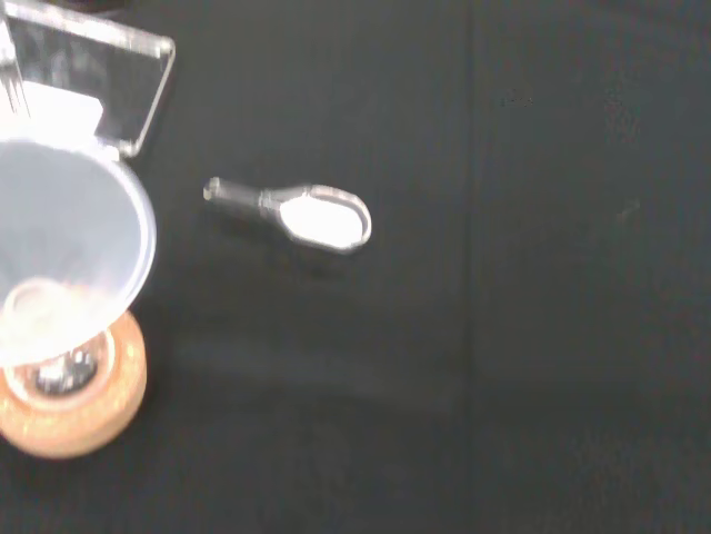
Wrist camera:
For this image, determine the depth of the spot at <317, 216>. Answer in a sentence. In camera coordinates, the spot at <317, 216> has a depth of 442 millimetres.
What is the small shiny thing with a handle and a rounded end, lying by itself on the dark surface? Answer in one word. Scoop
distance camera pixel <646, 309>
Answer in a sentence. Pixel <646, 309> appears at a camera distance of 479 millimetres.
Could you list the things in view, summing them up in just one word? Containers
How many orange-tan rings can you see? There is one orange-tan ring, at the left side.
Give me the depth of pixel <686, 257>. Answer in a sentence. Seen from the camera, pixel <686, 257> lies at a depth of 510 millimetres.
Quick one: depth of pixel <237, 148>? Answer in a sentence. Pixel <237, 148> lies at roughly 457 millimetres from the camera.
